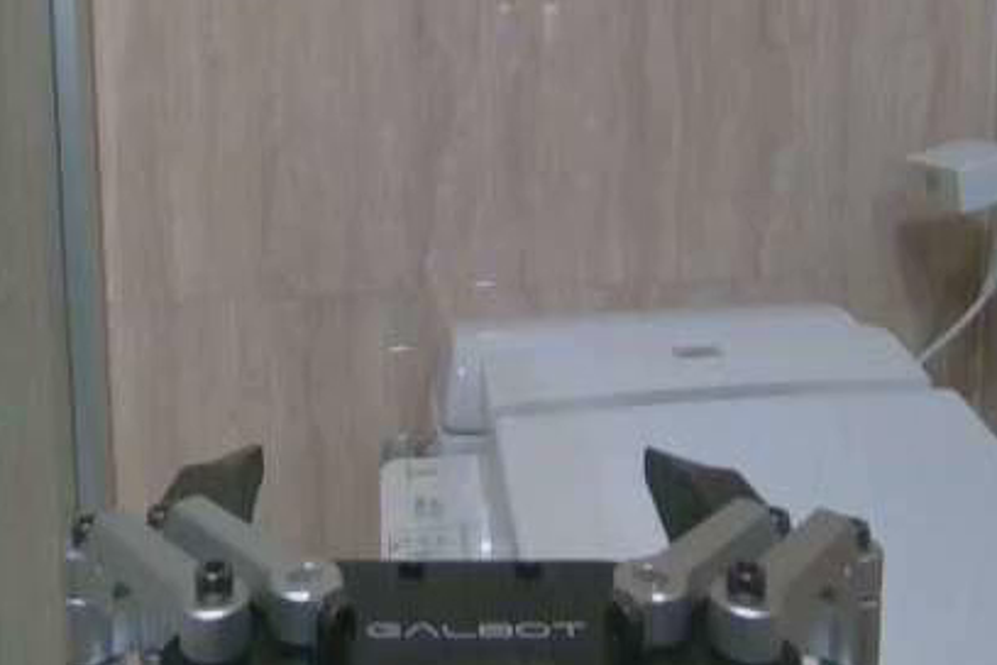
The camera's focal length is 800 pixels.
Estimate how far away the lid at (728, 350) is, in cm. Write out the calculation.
True size ≈ 42.4 cm
Edges: (435, 382), (887, 334)
Apparent size = sqrt((887 - 435)^2 + (382 - 334)^2) = 455 px
Distance = focal length * true size / apparent size = 800 * 42.4 / 455 = 74.5 cm
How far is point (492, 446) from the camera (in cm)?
64.4
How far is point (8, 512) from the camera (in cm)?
81.2
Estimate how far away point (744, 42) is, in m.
0.938
